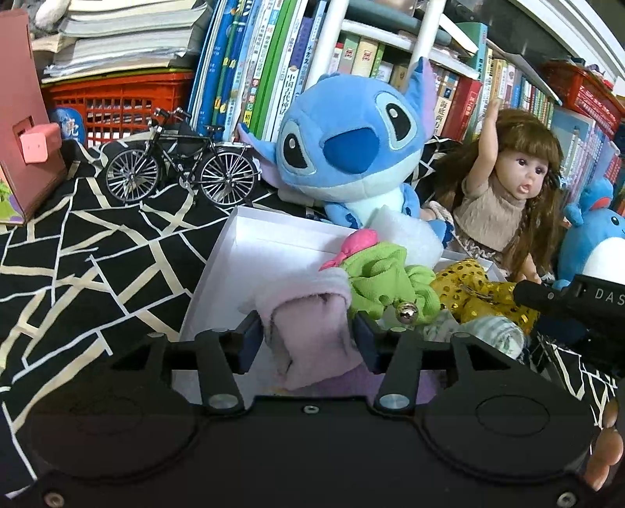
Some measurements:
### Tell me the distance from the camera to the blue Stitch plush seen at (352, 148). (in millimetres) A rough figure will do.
approx. 227 millimeters

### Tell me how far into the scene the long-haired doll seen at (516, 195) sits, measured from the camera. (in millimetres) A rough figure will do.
approx. 278 millimeters

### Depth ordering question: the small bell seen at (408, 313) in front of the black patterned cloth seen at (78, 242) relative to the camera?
yes

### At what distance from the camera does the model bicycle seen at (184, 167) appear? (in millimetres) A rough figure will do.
approx. 295 millimeters

